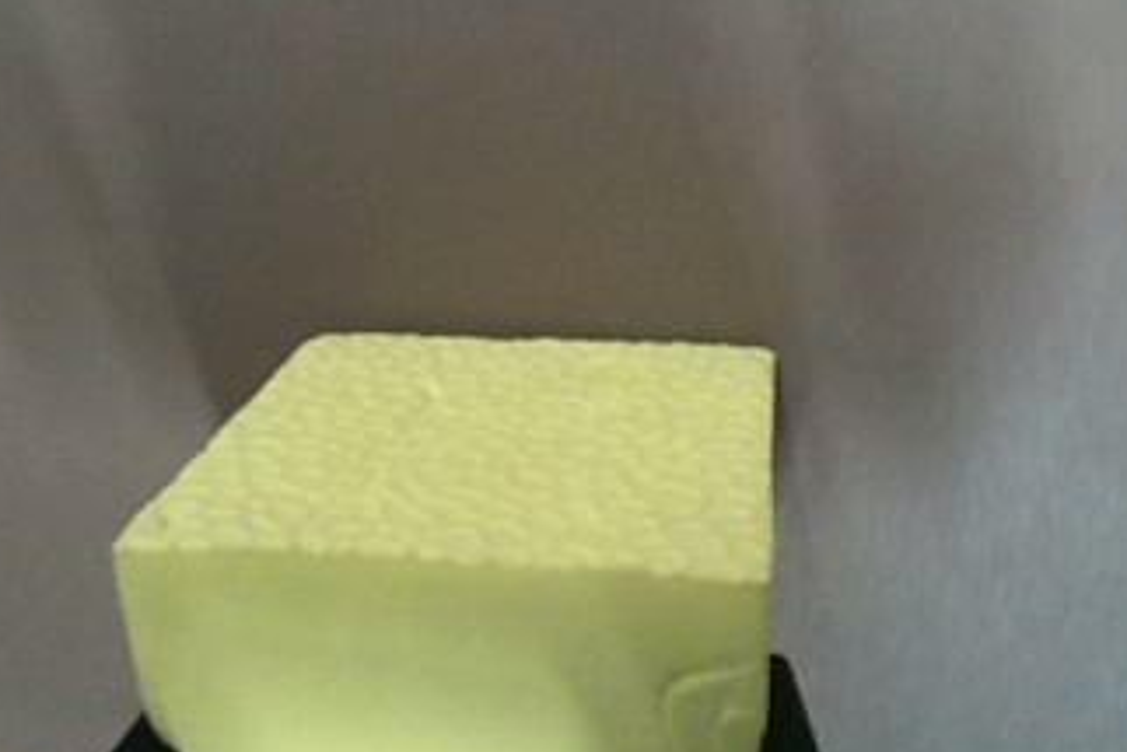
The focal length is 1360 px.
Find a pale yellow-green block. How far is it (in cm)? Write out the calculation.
Location: (446, 603)
Edge pixels: (148, 704), (761, 704)
Size in pixels = 761 − 148 = 613 px
Real size ≈ 5.6 cm
Distance = focal length × real size / size in pixels = 1360 × 5.6 / 613 = 12.4 cm
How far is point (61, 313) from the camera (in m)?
0.187
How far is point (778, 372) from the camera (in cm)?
17.1
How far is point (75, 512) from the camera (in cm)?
19.5
